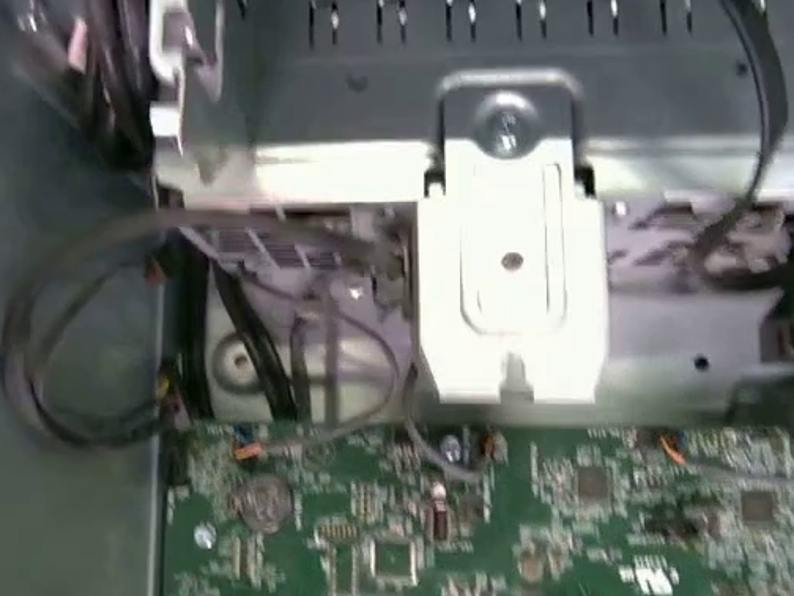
the green board at x=583, y=536 vs the metal bracket at x=511, y=237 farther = the green board
max dimension of the metal bracket at x=511, y=237 = 8 centimetres
the metal bracket at x=511, y=237 width estimate = 5 centimetres
